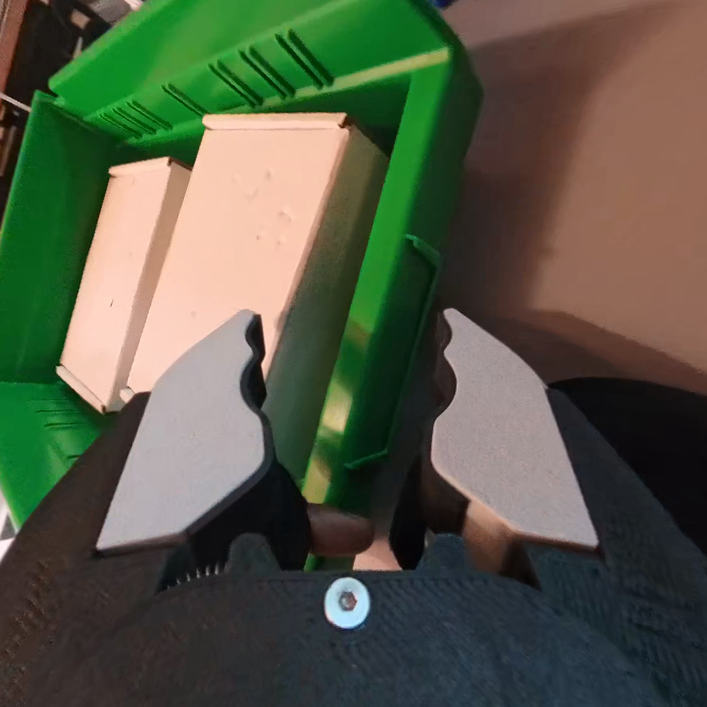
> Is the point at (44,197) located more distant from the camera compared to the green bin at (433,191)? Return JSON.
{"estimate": true}
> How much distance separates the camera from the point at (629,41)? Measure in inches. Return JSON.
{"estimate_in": 5.2}
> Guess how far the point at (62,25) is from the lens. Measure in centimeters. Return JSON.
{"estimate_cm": 115.9}
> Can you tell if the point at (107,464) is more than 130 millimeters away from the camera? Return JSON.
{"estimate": false}
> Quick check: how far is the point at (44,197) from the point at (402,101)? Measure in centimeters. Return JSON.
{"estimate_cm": 26.8}
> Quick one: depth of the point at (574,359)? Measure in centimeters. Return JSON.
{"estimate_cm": 13.3}
